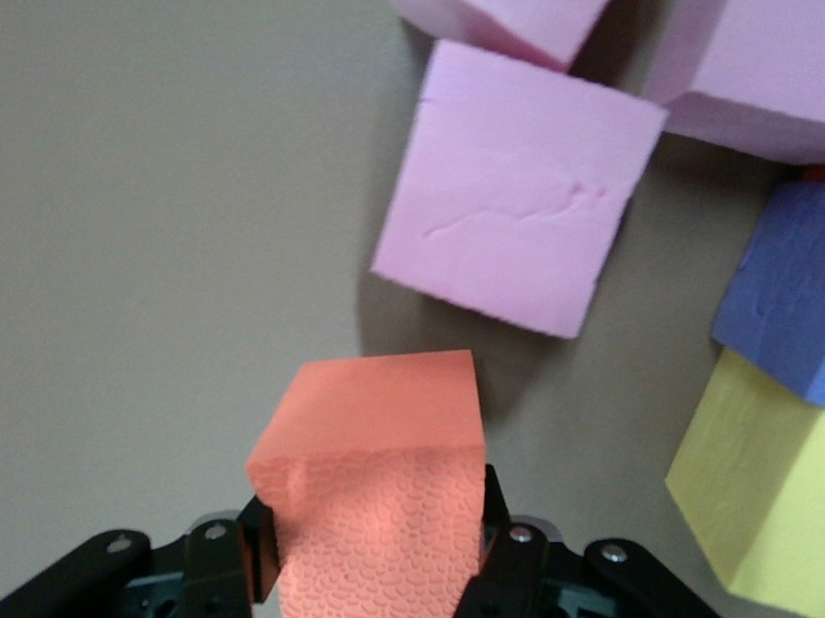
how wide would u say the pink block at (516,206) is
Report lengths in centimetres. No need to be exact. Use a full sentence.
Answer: To fit around the pink block at (516,206), the fingers should spread 6 cm.
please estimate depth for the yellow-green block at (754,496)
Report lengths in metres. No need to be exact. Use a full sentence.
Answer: The yellow-green block at (754,496) is at a depth of 0.15 m.
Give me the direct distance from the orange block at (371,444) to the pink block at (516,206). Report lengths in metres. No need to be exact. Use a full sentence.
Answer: The orange block at (371,444) and the pink block at (516,206) are 0.07 m apart.
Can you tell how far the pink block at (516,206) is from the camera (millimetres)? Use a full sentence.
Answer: From the viewpoint of this photo, the pink block at (516,206) is 131 mm away.
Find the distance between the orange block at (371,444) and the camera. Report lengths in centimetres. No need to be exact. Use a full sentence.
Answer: Along the camera's viewing axis, the orange block at (371,444) is 12 cm out.
